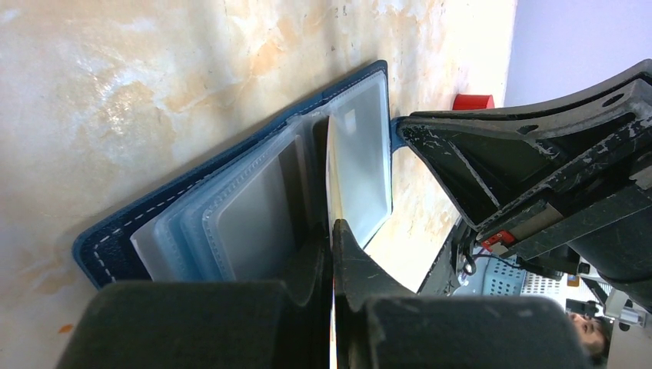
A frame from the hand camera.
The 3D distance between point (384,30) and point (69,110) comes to 15.9 centimetres.
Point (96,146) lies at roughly 7.7 centimetres from the camera.
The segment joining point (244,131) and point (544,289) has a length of 87.4 centimetres.
